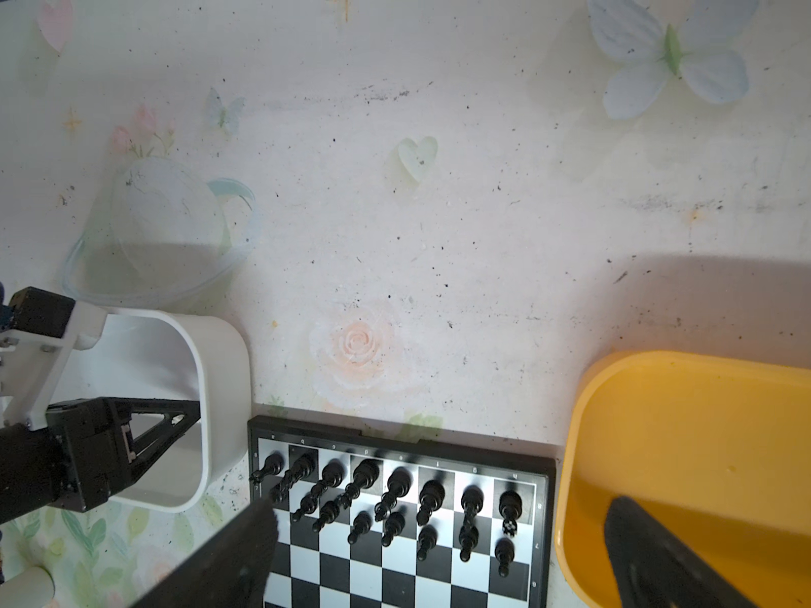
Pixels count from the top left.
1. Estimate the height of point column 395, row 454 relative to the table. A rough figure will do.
It's 0.02 m up.
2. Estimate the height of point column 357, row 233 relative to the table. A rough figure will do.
Its height is 0.00 m.
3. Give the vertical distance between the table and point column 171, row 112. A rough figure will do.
Its height is 0.00 m.
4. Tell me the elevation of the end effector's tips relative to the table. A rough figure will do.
The tips are 0.19 m up.
